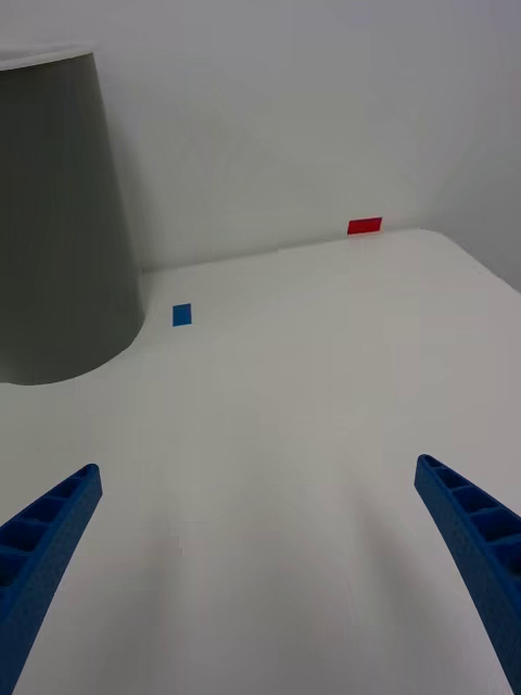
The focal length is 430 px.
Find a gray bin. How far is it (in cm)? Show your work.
Pixel: (53, 216)
Edges: (72, 49), (72, 377)
Apparent size = 377 - 49 = 328 px
Actual size ≈ 24.5 cm
Depth = focal length * actual size / apparent size = 430 * 24.5 / 328 = 32.1 cm
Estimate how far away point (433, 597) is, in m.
0.219
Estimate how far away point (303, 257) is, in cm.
51.5
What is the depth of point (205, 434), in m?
0.315
